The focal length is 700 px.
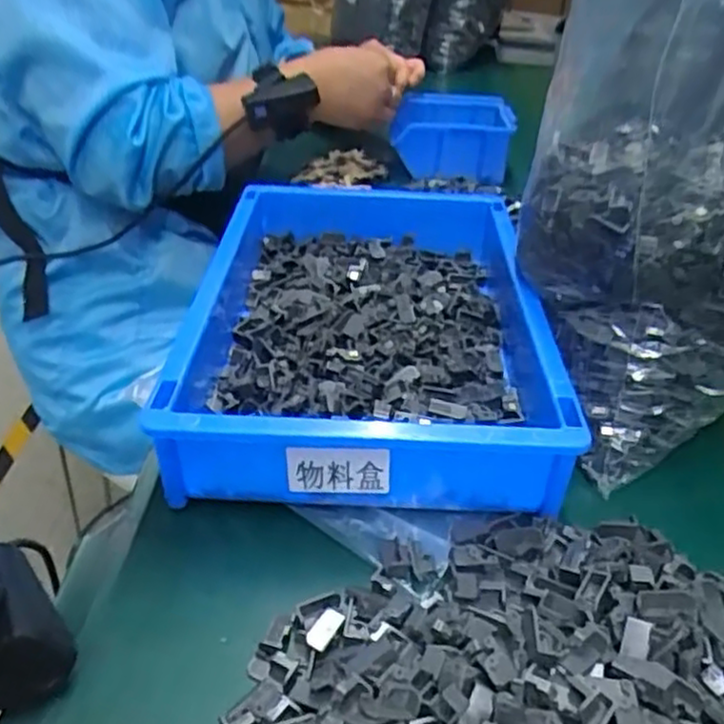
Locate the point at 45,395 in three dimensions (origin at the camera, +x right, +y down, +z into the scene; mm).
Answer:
(-364, 39, 808)

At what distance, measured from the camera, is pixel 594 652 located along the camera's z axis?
27.9 cm

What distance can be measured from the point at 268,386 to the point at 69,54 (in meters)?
0.410

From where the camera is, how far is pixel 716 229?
349mm

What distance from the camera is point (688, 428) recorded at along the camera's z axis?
1.302 ft

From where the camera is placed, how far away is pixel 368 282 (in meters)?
0.516

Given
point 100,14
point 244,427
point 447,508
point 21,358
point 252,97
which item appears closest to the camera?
point 244,427

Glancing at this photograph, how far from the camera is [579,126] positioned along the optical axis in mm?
416

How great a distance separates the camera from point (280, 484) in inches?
13.90

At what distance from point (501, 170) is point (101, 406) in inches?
20.64

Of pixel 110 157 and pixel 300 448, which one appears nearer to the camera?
pixel 300 448

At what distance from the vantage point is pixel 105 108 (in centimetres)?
63.3

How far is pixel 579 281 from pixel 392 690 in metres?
0.236

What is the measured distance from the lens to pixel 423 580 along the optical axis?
332 millimetres

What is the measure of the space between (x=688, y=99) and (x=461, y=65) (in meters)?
0.984

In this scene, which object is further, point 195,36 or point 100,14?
point 195,36

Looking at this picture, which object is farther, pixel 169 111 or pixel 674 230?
pixel 169 111

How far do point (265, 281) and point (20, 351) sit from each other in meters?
0.416

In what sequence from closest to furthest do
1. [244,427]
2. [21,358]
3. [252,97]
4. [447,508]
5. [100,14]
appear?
[244,427] → [447,508] → [100,14] → [252,97] → [21,358]

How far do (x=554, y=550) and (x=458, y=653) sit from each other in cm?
8.3

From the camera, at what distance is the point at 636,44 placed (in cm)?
29.9

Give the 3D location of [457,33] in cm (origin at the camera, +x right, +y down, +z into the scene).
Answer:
(17.7, -60.8, 129.4)

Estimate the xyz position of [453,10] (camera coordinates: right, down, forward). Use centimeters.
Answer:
(16.0, -61.2, 121.6)
